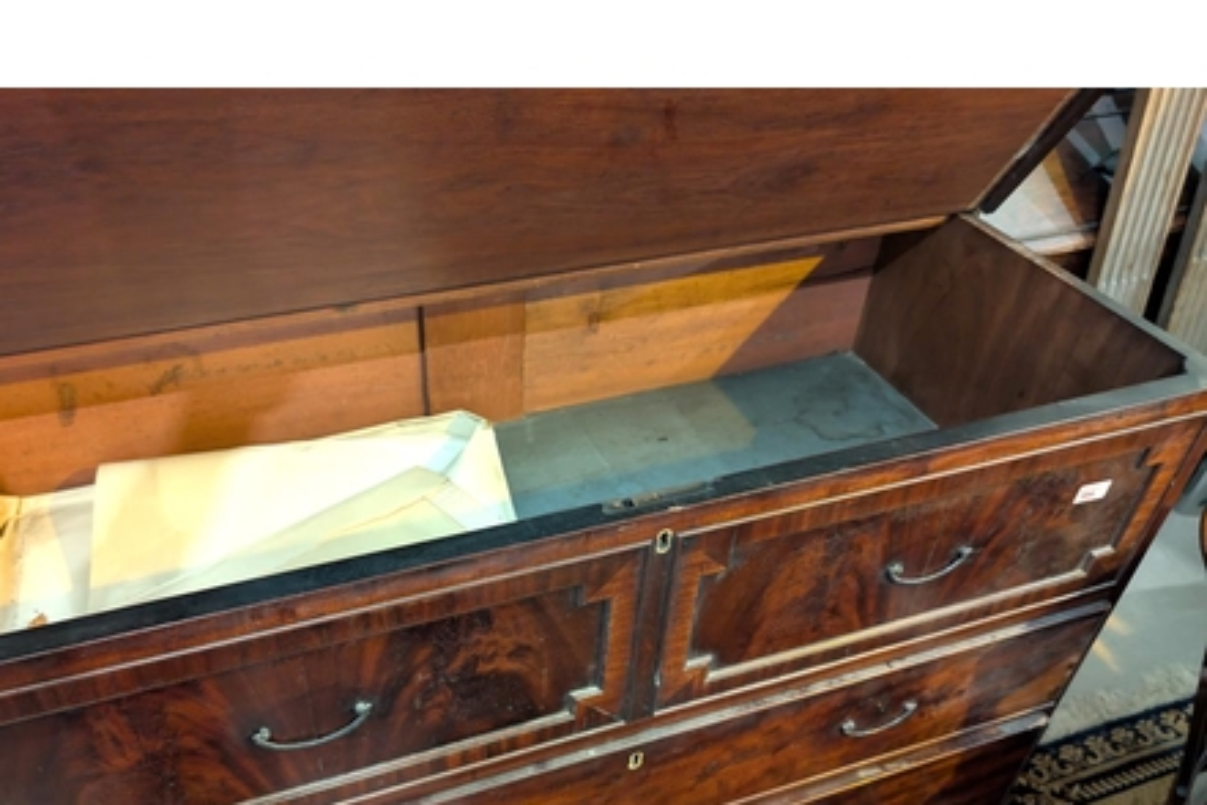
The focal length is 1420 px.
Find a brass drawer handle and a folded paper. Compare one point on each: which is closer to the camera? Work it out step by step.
Brass drawer handle: at (316, 740), depth ≈ 112.9 cm
Folded paper: at (247, 516), depth ≈ 136.8 cm
Compare the depths: 112.9 < 136.8
Answer: brass drawer handle
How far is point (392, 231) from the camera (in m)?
1.245
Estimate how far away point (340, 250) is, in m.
1.242
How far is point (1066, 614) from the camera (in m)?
1.405
